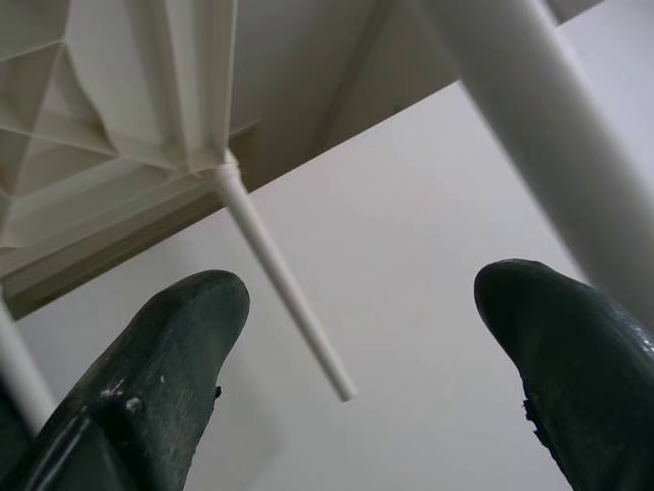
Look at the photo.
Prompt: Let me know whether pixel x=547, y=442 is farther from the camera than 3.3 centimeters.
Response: yes

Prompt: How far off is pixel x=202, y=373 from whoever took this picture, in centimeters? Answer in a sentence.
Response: Its depth is about 7.6 centimeters.

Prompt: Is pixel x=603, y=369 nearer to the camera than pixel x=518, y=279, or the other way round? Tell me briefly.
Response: Should be pixel x=603, y=369.

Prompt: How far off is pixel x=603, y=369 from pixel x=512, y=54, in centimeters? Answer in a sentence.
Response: I'd say 11.7 centimeters.

